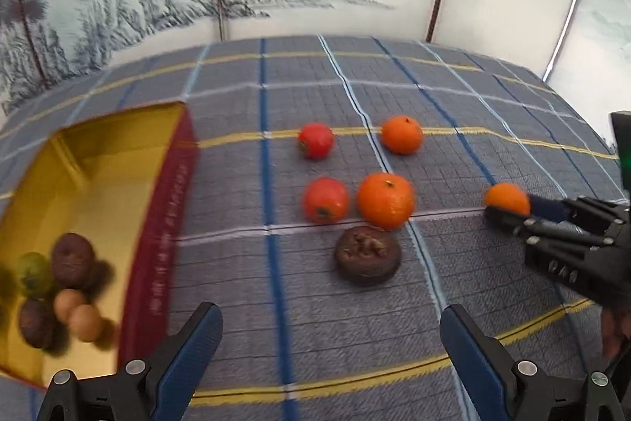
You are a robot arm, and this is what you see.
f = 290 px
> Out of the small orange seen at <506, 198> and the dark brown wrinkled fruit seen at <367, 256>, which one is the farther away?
small orange
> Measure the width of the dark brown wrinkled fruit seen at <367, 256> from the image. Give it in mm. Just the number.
42
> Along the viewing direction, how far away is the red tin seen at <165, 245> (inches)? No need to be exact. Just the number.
7
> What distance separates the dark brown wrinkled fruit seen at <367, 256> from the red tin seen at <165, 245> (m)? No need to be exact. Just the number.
0.13
